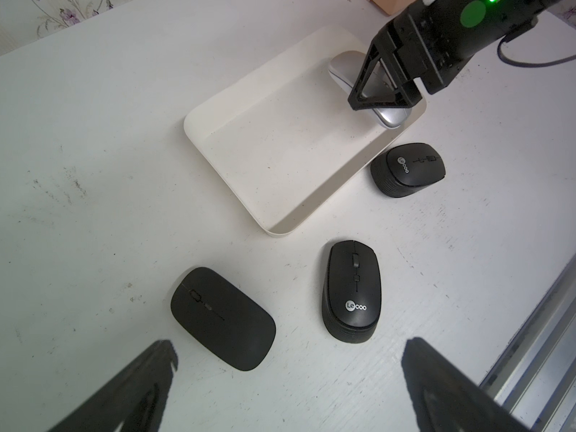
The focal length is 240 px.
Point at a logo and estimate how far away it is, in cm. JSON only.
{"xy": [350, 306], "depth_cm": 23.8}
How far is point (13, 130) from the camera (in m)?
0.318
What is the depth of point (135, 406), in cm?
7.4
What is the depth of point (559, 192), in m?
0.332
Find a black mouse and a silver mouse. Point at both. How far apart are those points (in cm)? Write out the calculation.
Black mouse: pixel (221, 317), depth ≈ 23.9 cm
Silver mouse: pixel (377, 81), depth ≈ 24.6 cm
Difference across the image ≈ 27.2 cm
Depth difference = 24.6 - 23.9 = 0.7 cm
Total distance = √(difference across the image² + depth difference²) = √(27.2² + 0.7²) = 27.2 cm
